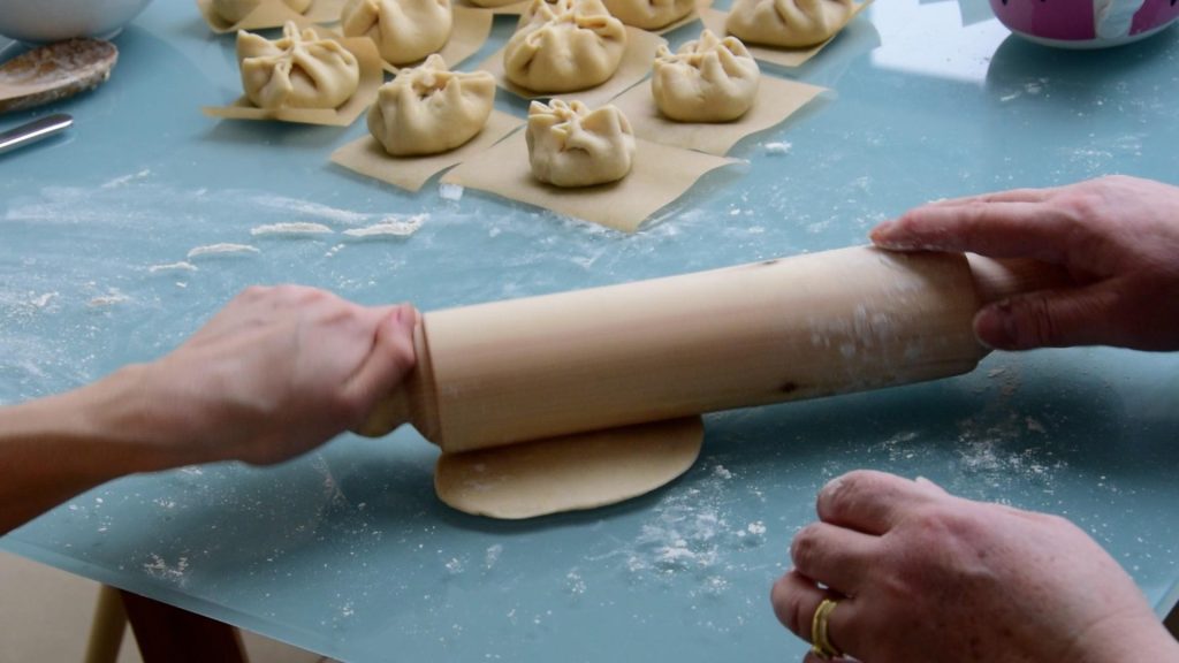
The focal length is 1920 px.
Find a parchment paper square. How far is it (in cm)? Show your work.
Pixel: (591, 202)
Edge pixels: (442, 178), (735, 161)
Apparent size = √((735 - 442)² + (178 - 161)²) = 293 px
Real size ≈ 15.6 cm
Distance = focal length × real size / apparent size = 1920 × 15.6 / 293 = 102.2 cm
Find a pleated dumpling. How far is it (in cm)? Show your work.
Pixel: (431, 108)
Edge pixels: (370, 129), (494, 89)
Apparent size = √((494 - 370)² + (129 - 89)²) = 130 px
Real size ≈ 7.3 cm
Distance = focal length × real size / apparent size = 1920 × 7.3 / 130 = 107.8 cm
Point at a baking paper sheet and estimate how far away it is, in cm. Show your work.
Pixel: (421, 166)
Edge pixels: (332, 160), (523, 123)
Apparent size = √((523 - 332)² + (160 - 123)²) = 195 px
Real size ≈ 10.9 cm
Distance = focal length × real size / apparent size = 1920 × 10.9 / 195 = 107.3 cm
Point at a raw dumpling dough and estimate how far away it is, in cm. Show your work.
Pixel: (569, 471)
Edge pixels: (439, 492), (698, 447)
Apparent size = √((698 - 439)² + (492 - 447)²) = 263 px
Real size ≈ 11.5 cm
Distance = focal length × real size / apparent size = 1920 × 11.5 / 263 = 84.0 cm
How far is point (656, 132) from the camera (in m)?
1.068
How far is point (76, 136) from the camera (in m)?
1.133
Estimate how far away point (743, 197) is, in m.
1.000
